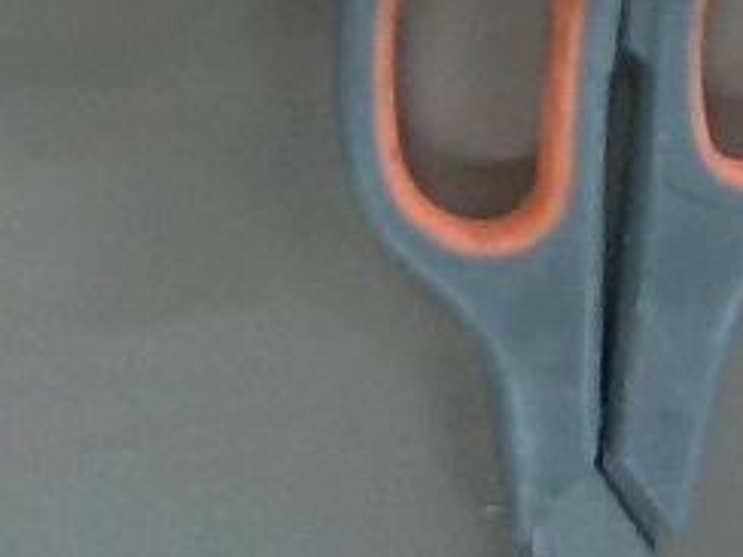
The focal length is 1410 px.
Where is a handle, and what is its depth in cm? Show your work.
Pixel: (519, 272)
Edge pixels: (339, 86), (602, 113)
Apparent span = √((602 - 339)² + (113 - 86)²) = 264 px
Real span ≈ 3.2 cm
Depth = focal length · real span / apparent span = 1410 · 3.2 / 264 = 17.1 cm
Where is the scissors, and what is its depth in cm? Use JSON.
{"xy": [604, 391], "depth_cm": 18.0}
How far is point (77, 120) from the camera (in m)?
0.177
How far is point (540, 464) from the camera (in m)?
0.178
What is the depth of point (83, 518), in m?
0.183
